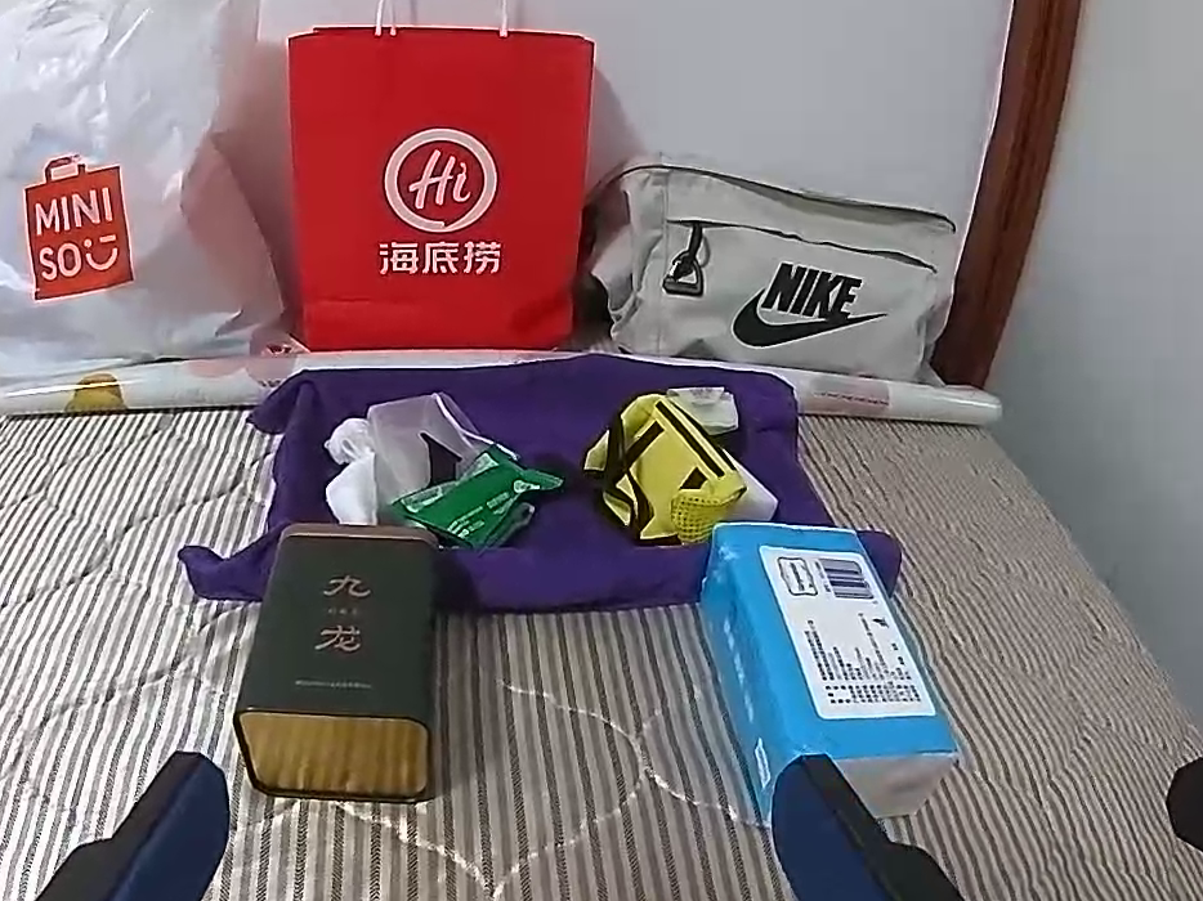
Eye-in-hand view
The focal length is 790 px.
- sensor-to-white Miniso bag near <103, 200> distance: 472 millimeters
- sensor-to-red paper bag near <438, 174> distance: 554 millimeters
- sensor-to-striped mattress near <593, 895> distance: 311 millimeters
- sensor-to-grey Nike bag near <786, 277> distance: 602 millimeters
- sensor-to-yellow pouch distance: 472 millimeters
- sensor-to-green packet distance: 459 millimeters
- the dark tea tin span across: 80 millimeters
